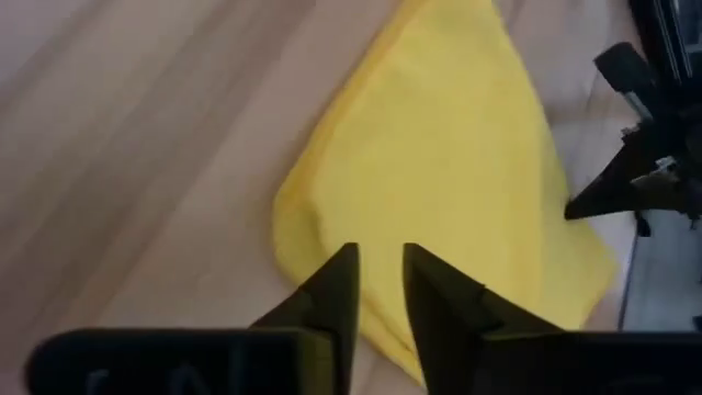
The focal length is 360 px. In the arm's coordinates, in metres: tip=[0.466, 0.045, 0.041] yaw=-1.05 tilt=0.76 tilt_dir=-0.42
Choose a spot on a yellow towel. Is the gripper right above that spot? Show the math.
Yellow towel: at (428, 169)
Spot straight below the gripper: (317, 255)
Gap right in the picture ~ 0.065 m
Gap up in the picture ~ 0.040 m
Picture right, in the arm's axes = (cos(yaw), sin(yaw)) = (cos(-1.05), sin(-1.05)) = (0.498, -0.867)
Picture up, in the arm's axes = (-sin(yaw), cos(yaw)) = (0.867, 0.498)
Move = gap right * picture right + gap up * picture up = 0.065 * (0.498, -0.867) + 0.040 * (0.867, 0.498) = (0.067, -0.036) m
Target = tip + move = (0.466, 0.045) + (0.067, -0.036) = (0.533, 0.009) m
Length of the move = sqrt(0.067**2 + (-0.036)**2) = 0.076 m
Lined up (within 0.02 m)? 0.076 >= 0.02, so no
